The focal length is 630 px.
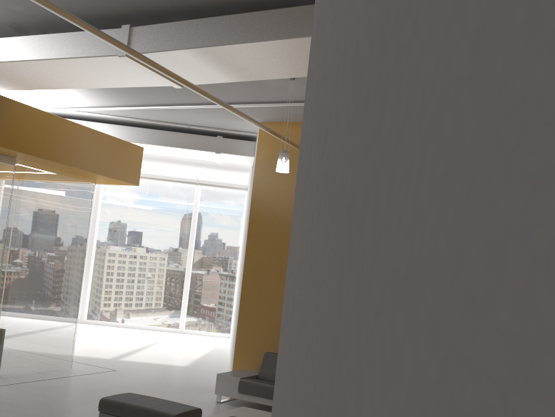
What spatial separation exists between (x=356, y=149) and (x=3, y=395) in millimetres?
8360

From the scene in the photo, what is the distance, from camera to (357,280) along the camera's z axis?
1114mm

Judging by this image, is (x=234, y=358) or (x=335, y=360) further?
(x=234, y=358)

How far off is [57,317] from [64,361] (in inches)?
31.2

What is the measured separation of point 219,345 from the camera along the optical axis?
16285 millimetres

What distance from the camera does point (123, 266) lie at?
18.3m

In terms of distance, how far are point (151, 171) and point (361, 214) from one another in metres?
17.2

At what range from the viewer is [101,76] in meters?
7.39

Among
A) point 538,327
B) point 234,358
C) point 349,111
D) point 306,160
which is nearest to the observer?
point 538,327

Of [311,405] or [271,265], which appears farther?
[271,265]

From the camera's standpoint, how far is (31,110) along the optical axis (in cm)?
915

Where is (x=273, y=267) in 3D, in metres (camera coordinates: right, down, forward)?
(-0.07, 0.96, 10.31)

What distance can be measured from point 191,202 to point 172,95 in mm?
9106

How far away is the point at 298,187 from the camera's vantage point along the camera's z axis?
244cm

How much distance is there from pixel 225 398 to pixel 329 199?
8.67 meters

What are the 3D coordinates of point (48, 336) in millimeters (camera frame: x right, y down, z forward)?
(-3727, 2085, 10273)

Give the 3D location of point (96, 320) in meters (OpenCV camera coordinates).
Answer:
(-5.19, 3.20, 18.11)

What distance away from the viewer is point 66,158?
32.1 feet

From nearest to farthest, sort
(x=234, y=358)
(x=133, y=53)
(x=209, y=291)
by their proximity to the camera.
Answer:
(x=133, y=53), (x=234, y=358), (x=209, y=291)

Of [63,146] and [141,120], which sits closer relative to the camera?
[63,146]

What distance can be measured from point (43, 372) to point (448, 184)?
10637 mm

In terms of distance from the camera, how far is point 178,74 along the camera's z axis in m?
6.99

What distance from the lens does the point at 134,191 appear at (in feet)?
60.9
